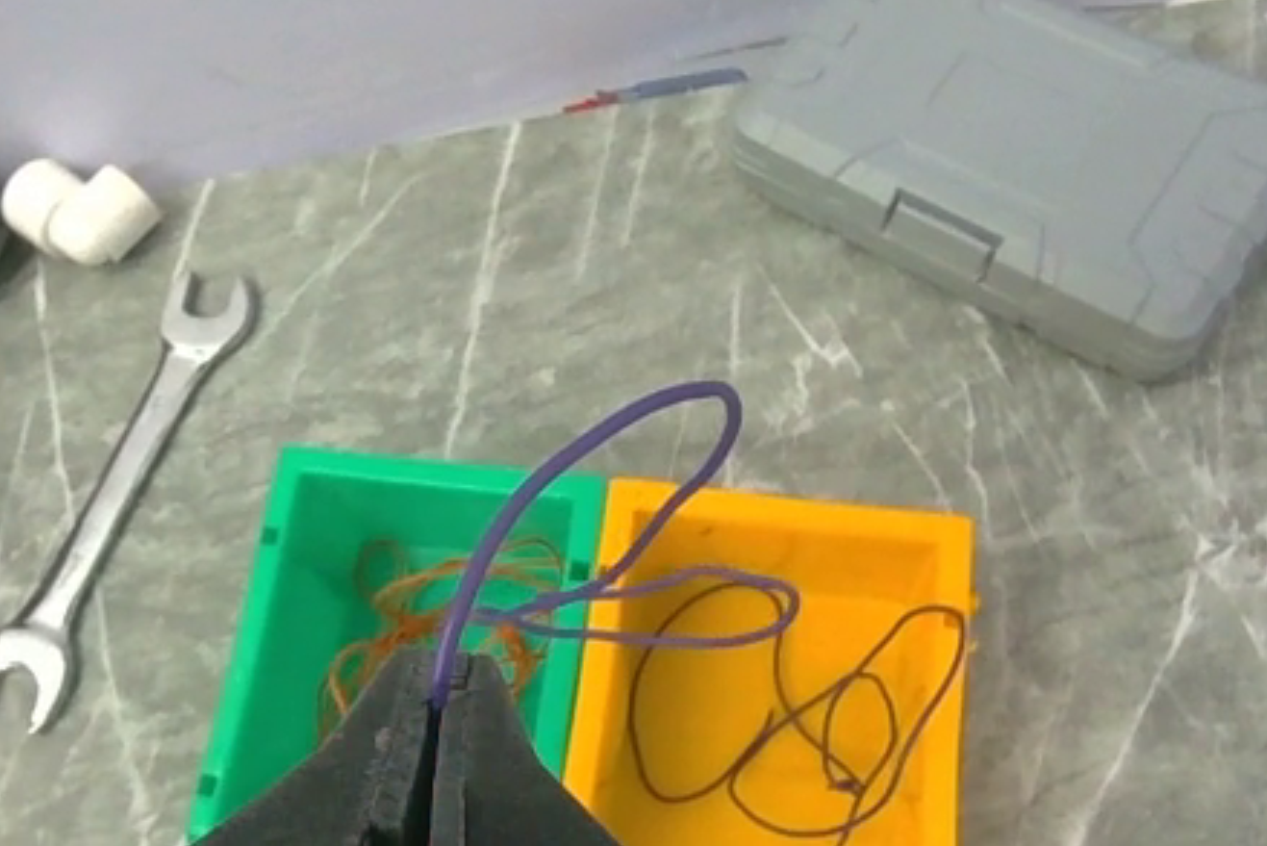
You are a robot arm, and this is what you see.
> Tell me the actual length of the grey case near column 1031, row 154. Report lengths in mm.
192 mm.
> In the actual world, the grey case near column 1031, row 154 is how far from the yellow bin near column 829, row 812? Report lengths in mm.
261 mm or so.
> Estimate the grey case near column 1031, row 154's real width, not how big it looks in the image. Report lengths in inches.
Roughly 4.7 in.
